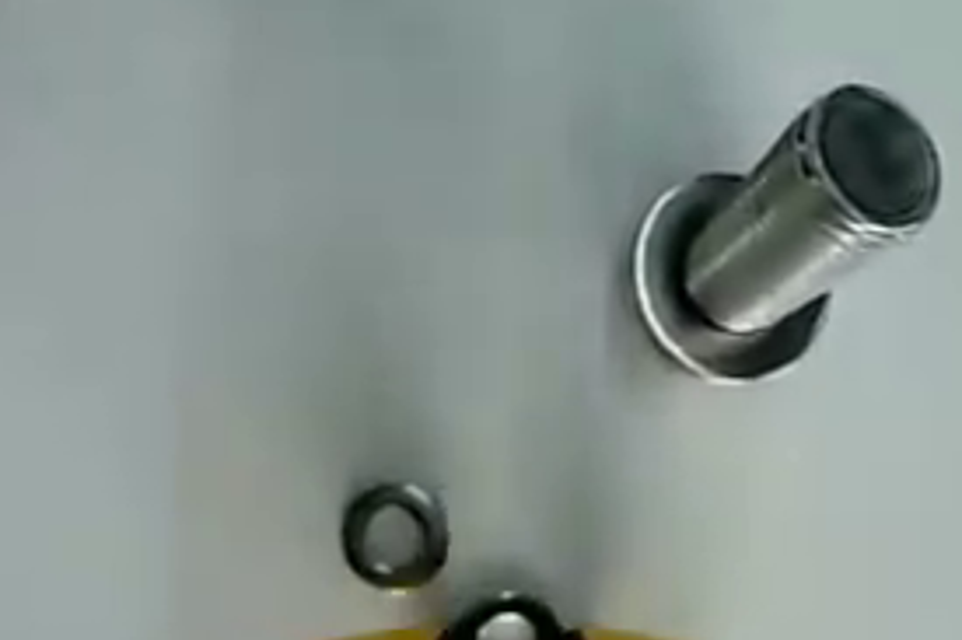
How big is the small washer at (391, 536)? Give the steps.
Physical span ~ 1.8 cm
Endpoints: (344, 536), (446, 536)
Span in pixels = 446 - 344 = 102 px
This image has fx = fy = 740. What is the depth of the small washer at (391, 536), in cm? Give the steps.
Distance from the camera = focal length * physical span / span in pixels = 740 * 1.8 / 102 = 13.1 cm
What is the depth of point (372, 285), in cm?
13.7
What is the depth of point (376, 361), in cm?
13.4
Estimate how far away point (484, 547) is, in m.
0.13
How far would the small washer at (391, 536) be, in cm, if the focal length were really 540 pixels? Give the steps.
Distance from the camera = focal length * physical span / span in pixels = 540 * 1.8 / 102 = 9.5 cm
